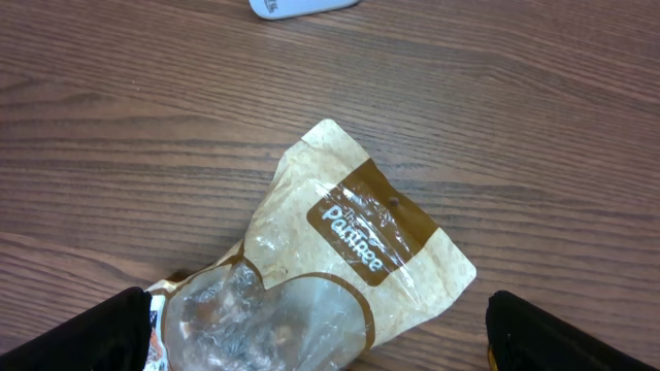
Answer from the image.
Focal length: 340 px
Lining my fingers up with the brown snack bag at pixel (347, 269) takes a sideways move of 1.3 cm to the right.
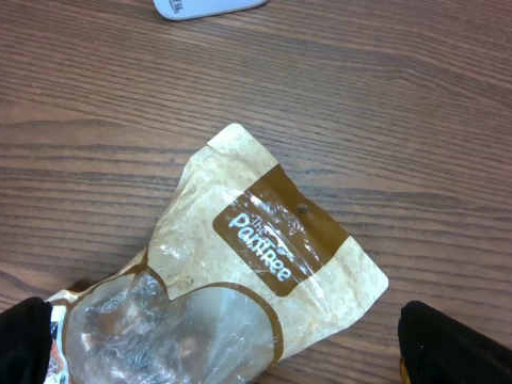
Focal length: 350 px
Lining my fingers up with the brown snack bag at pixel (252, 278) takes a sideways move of 1.1 cm to the right.
